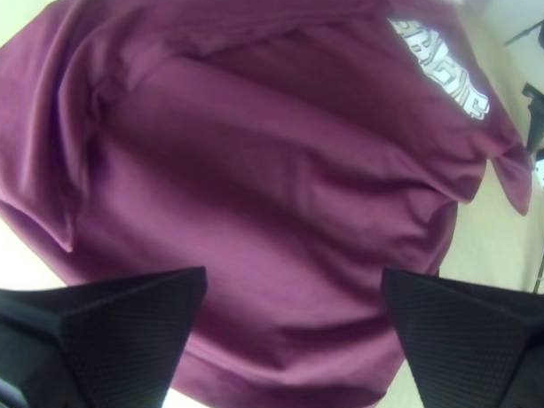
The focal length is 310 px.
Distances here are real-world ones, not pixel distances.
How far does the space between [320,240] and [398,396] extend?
0.14 meters

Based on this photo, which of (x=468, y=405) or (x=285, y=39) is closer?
(x=468, y=405)

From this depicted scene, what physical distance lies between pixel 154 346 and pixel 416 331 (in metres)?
0.08

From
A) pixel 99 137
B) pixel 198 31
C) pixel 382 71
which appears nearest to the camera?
pixel 99 137

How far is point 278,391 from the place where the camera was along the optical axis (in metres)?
0.15

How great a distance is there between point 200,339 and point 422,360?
10.3 centimetres

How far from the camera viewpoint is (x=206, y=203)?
15.7 cm

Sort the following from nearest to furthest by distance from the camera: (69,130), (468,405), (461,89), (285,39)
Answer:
(468,405) → (69,130) → (285,39) → (461,89)

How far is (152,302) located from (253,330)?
0.309 ft

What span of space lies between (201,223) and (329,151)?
0.328ft

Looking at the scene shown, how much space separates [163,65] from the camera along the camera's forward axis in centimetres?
16.4

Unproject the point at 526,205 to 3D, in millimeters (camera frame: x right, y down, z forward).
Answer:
(354, 4, 319)

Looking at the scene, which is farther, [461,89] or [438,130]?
[461,89]

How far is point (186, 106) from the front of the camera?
172 millimetres

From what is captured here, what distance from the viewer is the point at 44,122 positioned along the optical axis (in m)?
0.11

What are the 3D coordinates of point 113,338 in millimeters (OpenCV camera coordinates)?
(-35, 29, 55)

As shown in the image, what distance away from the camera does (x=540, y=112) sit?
11.11 inches

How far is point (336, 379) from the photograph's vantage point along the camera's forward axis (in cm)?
16.1

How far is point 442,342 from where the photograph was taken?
0.217ft

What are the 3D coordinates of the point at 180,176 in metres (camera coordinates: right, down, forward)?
(-0.048, -0.014, 0.157)

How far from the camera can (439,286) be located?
0.07 metres

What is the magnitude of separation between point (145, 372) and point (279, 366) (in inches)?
3.77

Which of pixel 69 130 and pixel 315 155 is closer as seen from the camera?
pixel 69 130
